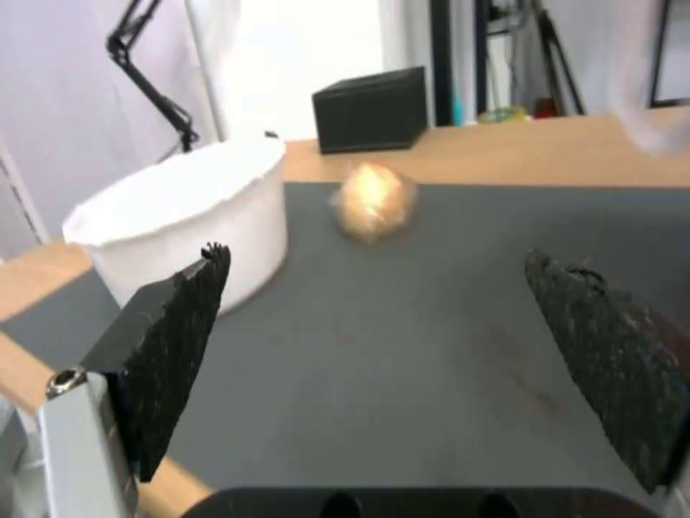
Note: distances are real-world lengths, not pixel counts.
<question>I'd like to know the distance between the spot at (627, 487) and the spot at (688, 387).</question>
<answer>Roughly 141 mm.</answer>
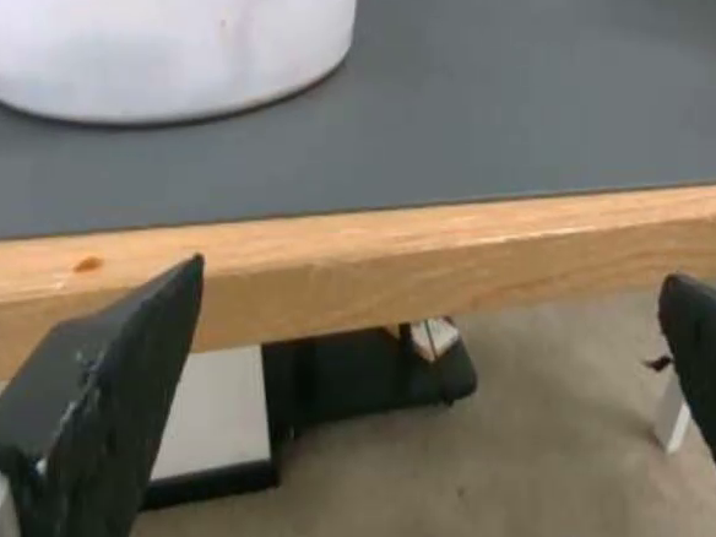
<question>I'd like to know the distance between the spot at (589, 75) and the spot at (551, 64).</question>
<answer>Roughly 22 mm.</answer>
